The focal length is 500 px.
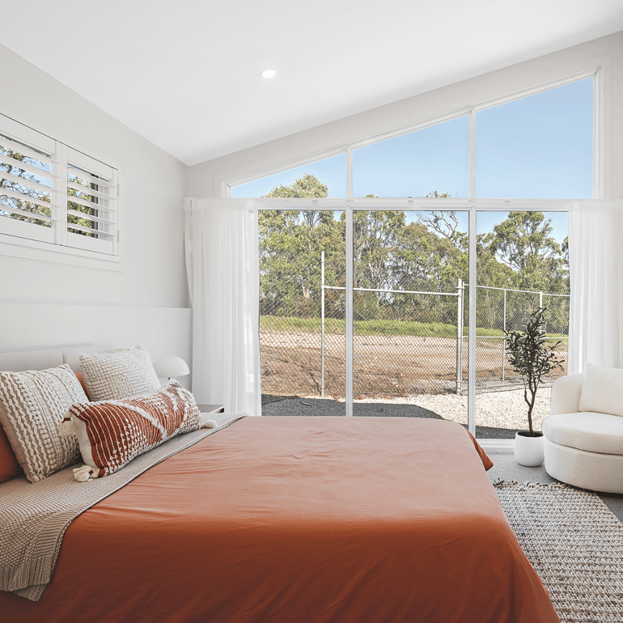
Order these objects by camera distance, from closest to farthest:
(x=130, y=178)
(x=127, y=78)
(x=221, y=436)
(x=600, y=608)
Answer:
(x=600, y=608) < (x=221, y=436) < (x=127, y=78) < (x=130, y=178)

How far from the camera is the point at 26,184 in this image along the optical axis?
2680mm

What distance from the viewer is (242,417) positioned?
10.1 feet

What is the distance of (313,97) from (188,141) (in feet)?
3.63

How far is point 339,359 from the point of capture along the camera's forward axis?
185 inches

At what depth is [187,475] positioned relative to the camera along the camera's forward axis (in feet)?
6.38

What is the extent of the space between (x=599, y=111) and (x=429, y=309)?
90.5 inches

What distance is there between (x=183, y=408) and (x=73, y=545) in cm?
109

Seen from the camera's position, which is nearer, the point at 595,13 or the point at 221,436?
the point at 221,436

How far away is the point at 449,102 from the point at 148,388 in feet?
12.0

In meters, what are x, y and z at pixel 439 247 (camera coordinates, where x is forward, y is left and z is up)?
(4.65, -1.19, 0.59)

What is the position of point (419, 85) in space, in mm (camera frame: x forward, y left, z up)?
(4375, -940, 1968)

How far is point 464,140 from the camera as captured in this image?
461 centimetres

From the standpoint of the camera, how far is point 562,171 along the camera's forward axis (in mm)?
4535

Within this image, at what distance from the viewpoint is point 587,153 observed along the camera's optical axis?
450 centimetres

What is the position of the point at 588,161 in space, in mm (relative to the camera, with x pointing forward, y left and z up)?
(4508, -2485, 1346)

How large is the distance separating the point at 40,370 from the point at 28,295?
0.51 meters

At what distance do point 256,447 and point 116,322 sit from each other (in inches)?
63.1

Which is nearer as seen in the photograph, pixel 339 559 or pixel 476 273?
pixel 339 559

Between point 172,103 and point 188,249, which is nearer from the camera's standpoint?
point 172,103

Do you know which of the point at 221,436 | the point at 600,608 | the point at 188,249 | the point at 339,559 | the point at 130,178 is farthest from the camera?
the point at 188,249

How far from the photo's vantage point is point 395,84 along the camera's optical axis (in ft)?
13.9

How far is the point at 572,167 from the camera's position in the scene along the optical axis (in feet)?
14.8
